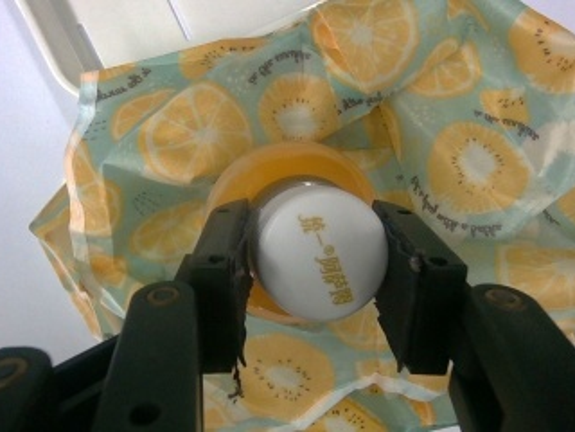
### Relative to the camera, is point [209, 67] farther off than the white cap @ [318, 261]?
Yes.

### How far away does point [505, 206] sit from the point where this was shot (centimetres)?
About 18.7 cm from the camera.

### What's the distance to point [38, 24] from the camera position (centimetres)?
The depth is 19.3 cm.

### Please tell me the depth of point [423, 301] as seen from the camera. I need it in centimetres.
That's 7.8 cm.

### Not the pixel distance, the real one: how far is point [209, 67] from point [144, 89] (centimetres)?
approx 3.2 cm

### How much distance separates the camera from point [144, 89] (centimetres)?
Maybe 17.4 cm.

